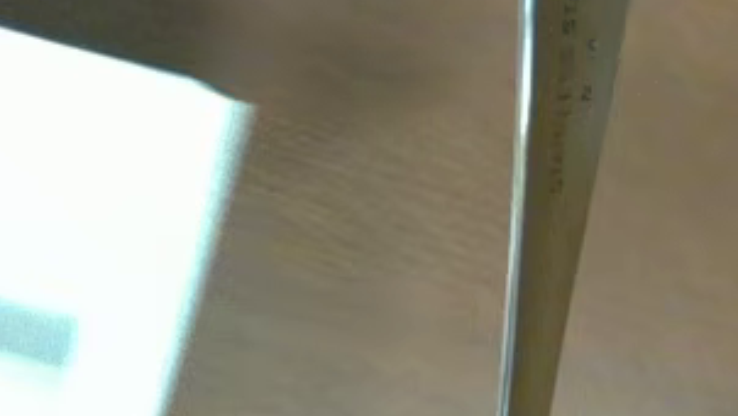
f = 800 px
Along the camera's viewing axis, the surface at (x=270, y=356) is 0.279 m out.
In this image, the depth of the surface at (x=147, y=106) is roughly 0.286 m.
The surface at (x=145, y=211) lies at roughly 0.286 m from the camera.
The estimated depth of the surface at (x=358, y=272) from the camera is 0.277 m.
The real-world distance between the surface at (x=147, y=106) and the surface at (x=250, y=111) is approximately 0.034 m.
The surface at (x=250, y=111) lies at roughly 0.283 m from the camera.
Looking through the camera, the surface at (x=409, y=260) is about 0.275 m away.
The surface at (x=76, y=35) is at a depth of 0.291 m.
